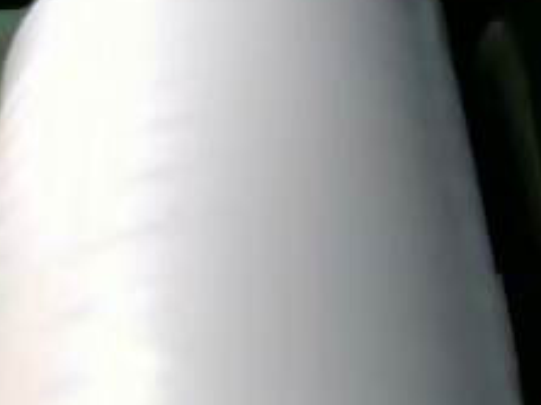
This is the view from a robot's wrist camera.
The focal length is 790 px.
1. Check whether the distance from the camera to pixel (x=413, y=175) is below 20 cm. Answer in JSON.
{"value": true}
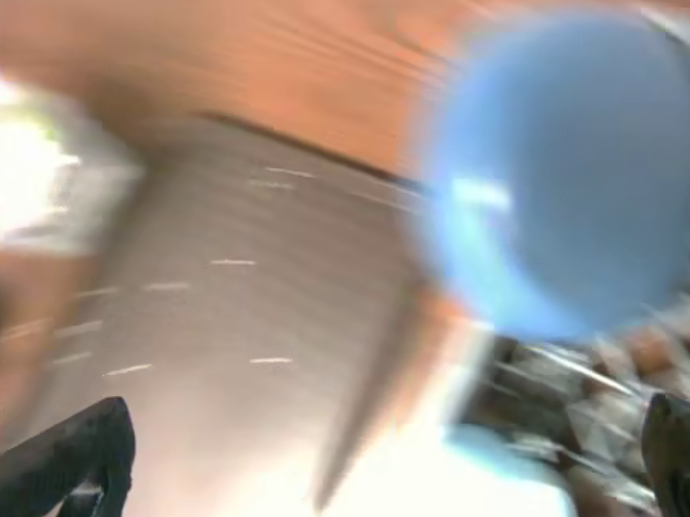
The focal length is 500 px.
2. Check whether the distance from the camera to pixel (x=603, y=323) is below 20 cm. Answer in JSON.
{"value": false}
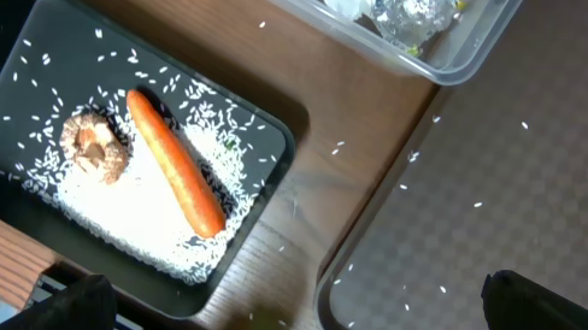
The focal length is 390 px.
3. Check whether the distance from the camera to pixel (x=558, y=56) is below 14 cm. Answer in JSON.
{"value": false}
